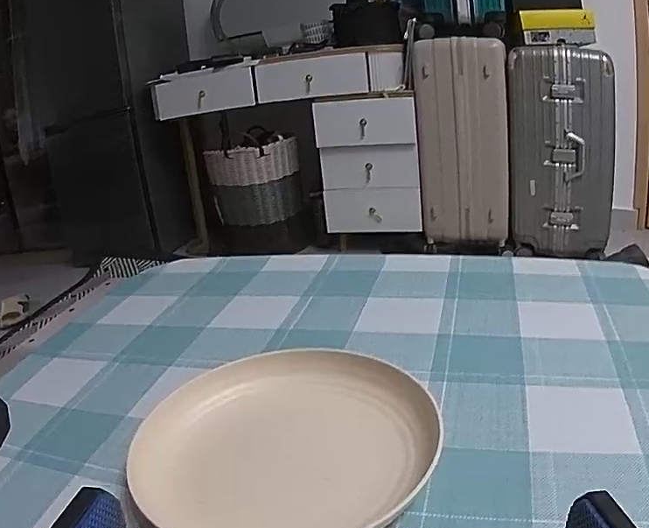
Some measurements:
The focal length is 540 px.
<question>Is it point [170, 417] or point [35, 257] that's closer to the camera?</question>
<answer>The closer one is point [170, 417].</answer>
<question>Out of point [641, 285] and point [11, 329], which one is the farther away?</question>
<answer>That would be point [11, 329].</answer>
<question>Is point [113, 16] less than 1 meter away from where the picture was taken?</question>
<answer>No.</answer>
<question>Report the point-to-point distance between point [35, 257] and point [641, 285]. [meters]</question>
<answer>Estimated: 2.75 meters.</answer>
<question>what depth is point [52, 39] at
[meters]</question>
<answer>1.91 meters, roughly.</answer>
